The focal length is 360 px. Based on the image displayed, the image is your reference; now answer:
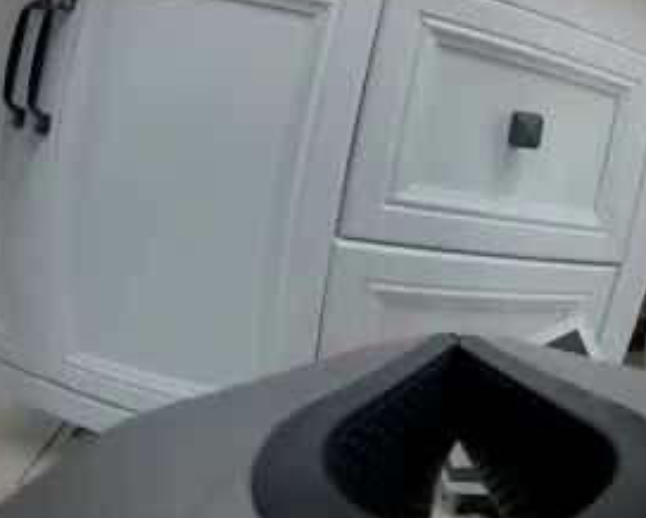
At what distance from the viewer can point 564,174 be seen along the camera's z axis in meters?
0.271

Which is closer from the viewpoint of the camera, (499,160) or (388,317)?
(499,160)

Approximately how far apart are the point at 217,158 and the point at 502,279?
10.63 inches

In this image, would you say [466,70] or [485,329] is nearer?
[466,70]

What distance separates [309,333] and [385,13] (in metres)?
0.281

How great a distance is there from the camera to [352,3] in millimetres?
238

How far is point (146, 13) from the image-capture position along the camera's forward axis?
0.260m

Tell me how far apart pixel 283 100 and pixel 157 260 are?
0.575ft

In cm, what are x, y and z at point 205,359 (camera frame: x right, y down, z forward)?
(-11.0, 9.5, 35.6)

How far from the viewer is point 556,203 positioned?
11.08 inches

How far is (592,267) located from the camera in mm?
298

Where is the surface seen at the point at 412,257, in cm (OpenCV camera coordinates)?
(7.5, 0.1, 30.6)

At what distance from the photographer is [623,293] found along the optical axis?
0.306 meters

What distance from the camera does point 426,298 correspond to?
319 mm

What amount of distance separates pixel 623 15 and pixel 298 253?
38.4cm

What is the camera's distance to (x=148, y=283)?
0.336 metres

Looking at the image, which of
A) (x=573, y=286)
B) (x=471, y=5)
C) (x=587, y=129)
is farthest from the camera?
(x=573, y=286)

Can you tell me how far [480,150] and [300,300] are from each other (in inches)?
7.98

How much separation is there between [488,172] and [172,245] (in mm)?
279

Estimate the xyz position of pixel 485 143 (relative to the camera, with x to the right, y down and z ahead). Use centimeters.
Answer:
(13.5, -9.5, 26.9)

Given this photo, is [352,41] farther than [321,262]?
No

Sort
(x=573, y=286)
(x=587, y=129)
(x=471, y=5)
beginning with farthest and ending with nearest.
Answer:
(x=573, y=286)
(x=587, y=129)
(x=471, y=5)

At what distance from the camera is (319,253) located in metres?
0.311
